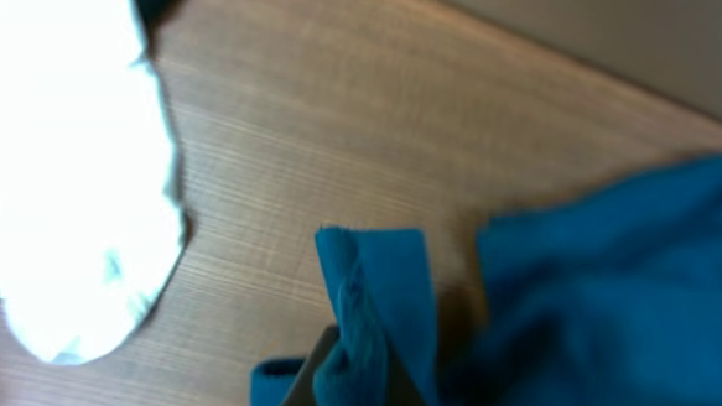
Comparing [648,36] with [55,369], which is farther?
[648,36]

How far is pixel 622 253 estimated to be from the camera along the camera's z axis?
225mm

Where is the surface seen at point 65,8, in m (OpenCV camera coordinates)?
(-0.140, -0.092, 0.187)

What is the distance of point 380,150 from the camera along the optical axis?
223mm

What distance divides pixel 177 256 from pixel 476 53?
0.200 metres

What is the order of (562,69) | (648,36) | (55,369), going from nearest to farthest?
(55,369) → (648,36) → (562,69)

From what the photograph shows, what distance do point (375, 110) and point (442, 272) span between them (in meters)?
0.097

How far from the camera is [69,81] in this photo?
0.189 meters

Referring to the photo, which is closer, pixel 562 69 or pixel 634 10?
pixel 634 10

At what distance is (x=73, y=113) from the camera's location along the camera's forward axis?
18.9cm

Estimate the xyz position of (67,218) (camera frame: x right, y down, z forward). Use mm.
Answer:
(-137, 7, 186)

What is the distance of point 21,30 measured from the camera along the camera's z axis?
18.4 cm

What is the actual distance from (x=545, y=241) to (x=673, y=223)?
0.081 m

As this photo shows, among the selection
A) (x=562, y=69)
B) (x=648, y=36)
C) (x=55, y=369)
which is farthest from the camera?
(x=562, y=69)

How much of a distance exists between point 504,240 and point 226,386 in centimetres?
16.4

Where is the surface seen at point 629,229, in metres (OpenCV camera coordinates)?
(0.153, 0.015, 0.228)

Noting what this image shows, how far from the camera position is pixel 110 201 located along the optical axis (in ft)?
0.628

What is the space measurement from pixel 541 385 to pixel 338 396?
182mm

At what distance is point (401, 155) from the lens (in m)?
0.224

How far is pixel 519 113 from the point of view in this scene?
23.6 centimetres

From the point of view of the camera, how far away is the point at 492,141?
0.232 metres

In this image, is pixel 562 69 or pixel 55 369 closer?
pixel 55 369

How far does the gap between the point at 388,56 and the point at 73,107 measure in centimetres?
16.2
